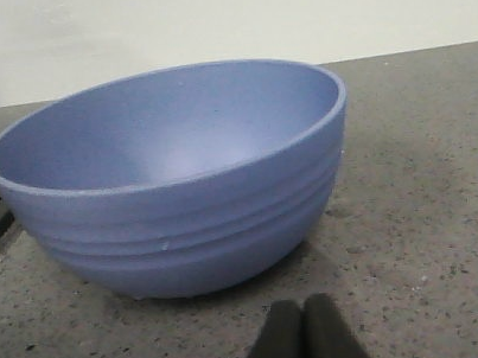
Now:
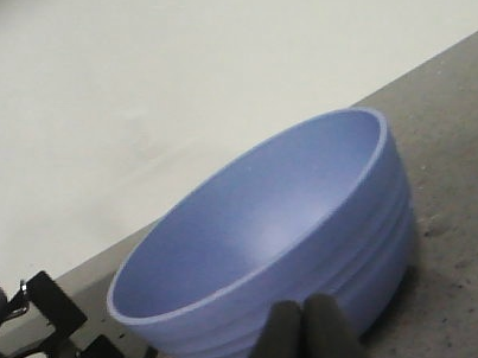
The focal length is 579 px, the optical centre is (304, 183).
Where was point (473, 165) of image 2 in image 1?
[390, 166]
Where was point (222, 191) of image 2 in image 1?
[141, 94]
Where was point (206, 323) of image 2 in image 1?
[95, 213]
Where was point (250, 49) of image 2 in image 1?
out of view
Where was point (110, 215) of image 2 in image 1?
out of view
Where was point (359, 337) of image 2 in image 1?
[234, 284]
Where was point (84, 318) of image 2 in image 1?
out of view
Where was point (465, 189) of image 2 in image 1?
[376, 184]
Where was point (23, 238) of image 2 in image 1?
out of view
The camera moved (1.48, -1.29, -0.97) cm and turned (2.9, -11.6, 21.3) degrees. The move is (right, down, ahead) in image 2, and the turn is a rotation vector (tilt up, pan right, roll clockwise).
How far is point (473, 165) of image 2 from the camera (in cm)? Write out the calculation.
In image 1: (390, 166)
Lens distortion: small
Corrected for the turn = (390, 166) rotated by (-2.9, 11.6, -21.3) degrees = (505, 141)
Disparity in x = 505 - 473 = 32 px
Pixels from centre = 505 - 304 = 201 px
Depth = (focal length * move right - pixels from centre * move ahead) / disparity = (579 * 1.48 - 201 * (-0.97)) / 32 = (856.92 - (-194.97)) / 32 = 1051.89 / 32 = 32.9 cm
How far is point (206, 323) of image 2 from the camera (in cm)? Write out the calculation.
In image 1: (95, 213)
Lens distortion: small
Corrected for the turn = (95, 213) rotated by (-2.9, 11.6, -21.3) degrees = (246, 290)
Disparity in x = 246 - 206 = 40 px
Pixels from centre = 246 - 304 = -58 px
Depth = (focal length * move right - pixels from centre * move ahead) / disparity = (579 * 1.48 - (-58) * (-0.97)) / 40 = (856.92 - 56.26) / 40 = 800.66 / 40 = 20.0 cm
